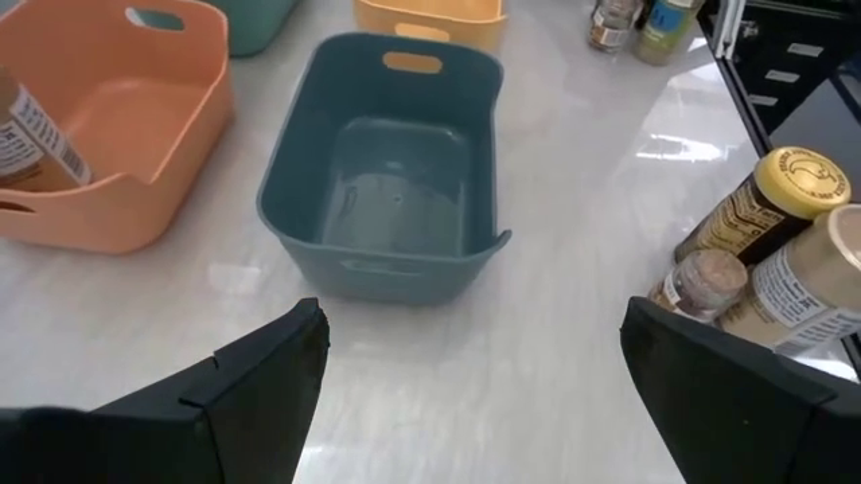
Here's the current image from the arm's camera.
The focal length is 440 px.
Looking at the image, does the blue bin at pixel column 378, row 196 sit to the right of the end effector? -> No.
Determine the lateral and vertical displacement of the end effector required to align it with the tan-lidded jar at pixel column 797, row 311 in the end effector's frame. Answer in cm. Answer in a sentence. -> Aligning the claw with the tan-lidded jar at pixel column 797, row 311 in the gripper's own frame takes 19.8 cm to the right and 6.4 cm down.
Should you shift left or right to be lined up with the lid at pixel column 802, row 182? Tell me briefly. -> Confirmed: right.
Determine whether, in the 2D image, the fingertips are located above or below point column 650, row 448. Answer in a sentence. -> In the 2D image, the fingertips are above point column 650, row 448.
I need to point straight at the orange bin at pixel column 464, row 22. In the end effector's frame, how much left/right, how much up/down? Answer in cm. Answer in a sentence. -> The in-plane displacement from the gripper axis to the orange bin at pixel column 464, row 22 amounts to 1.4 cm to the right and 10.8 cm up.
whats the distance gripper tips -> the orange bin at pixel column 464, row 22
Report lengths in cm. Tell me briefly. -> 33.1 cm, roughly.
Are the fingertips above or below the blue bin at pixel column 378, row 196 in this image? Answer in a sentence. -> The fingertips appear below the blue bin at pixel column 378, row 196 in the image.
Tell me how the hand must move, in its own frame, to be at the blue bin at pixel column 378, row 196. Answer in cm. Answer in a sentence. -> The fingertips will meet the blue bin at pixel column 378, row 196 after a gripper-frame move of 5.5 cm to the left, 2.6 cm down and 24.2 cm forward.
